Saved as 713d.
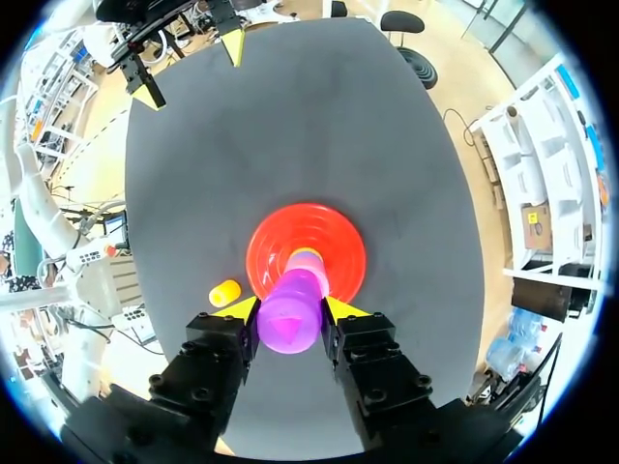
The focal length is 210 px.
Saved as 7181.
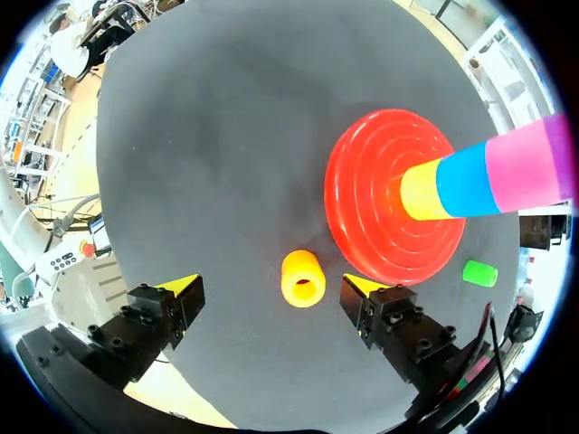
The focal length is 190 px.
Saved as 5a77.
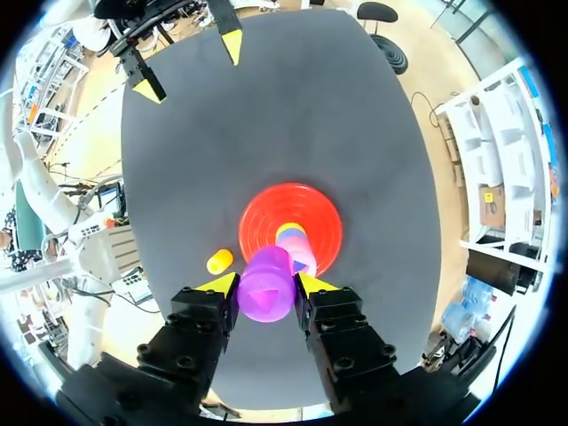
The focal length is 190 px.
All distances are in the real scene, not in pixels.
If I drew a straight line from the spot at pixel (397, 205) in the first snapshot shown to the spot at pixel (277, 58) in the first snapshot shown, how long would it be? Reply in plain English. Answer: The segment joining the spot at pixel (397, 205) in the first snapshot shown and the spot at pixel (277, 58) in the first snapshot shown has a length of 37.3 centimeters.
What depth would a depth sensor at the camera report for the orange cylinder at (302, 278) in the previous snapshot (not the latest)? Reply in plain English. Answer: Seen from the camera, the orange cylinder at (302, 278) in the previous snapshot (not the latest) lies at a depth of 10.9 centimeters.
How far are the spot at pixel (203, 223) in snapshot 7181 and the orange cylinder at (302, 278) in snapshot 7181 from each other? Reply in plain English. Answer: The estimated distance from the orange cylinder at (302, 278) in snapshot 7181 to the spot at pixel (203, 223) in snapshot 7181 is 10.7 centimeters.
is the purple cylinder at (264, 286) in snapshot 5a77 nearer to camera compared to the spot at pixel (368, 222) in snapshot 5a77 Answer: Yes
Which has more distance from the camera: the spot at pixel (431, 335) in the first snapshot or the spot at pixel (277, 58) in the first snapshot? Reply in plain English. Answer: Comparing the spot at pixel (277, 58) in the first snapshot with the spot at pixel (431, 335) in the first snapshot, the object at greater depth is the spot at pixel (277, 58) in the first snapshot.
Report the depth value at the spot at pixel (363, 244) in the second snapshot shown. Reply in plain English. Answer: Measured from the camera, the spot at pixel (363, 244) in the second snapshot shown is 13.6 centimeters away.
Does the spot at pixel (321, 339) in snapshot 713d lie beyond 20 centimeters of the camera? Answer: Yes
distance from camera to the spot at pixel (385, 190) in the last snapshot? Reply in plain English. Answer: The camera is separated from the spot at pixel (385, 190) in the last snapshot by 30.0 centimeters.
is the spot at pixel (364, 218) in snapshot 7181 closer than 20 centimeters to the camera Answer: Yes
